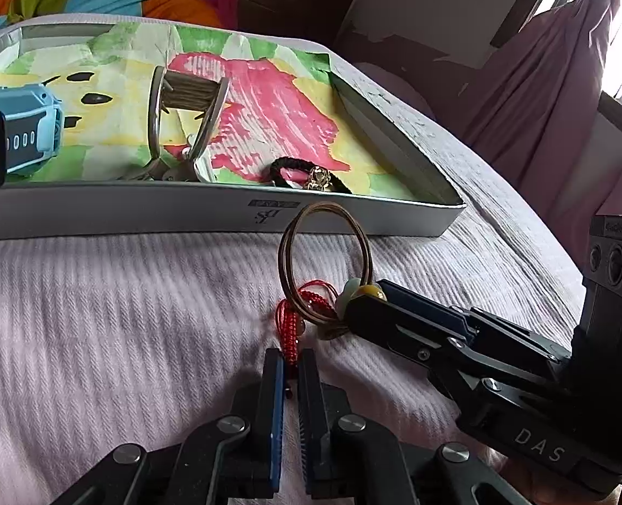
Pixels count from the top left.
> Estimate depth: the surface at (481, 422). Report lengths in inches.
3.6
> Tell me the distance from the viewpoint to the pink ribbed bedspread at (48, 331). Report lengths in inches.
3.3
